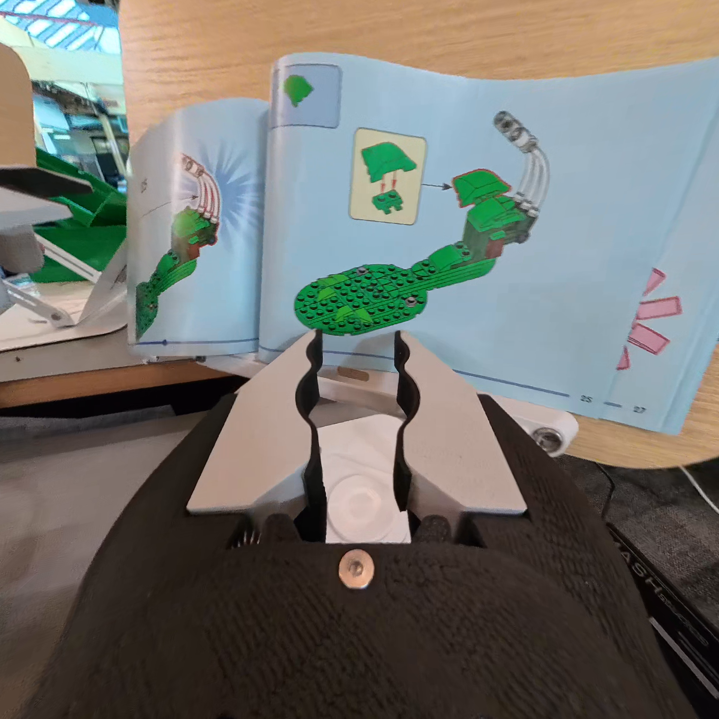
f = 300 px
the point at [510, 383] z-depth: 13.1 centimetres
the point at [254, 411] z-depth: 8.8 centimetres
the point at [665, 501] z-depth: 101.0 centimetres
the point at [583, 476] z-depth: 107.4 centimetres
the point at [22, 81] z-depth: 43.3 centimetres
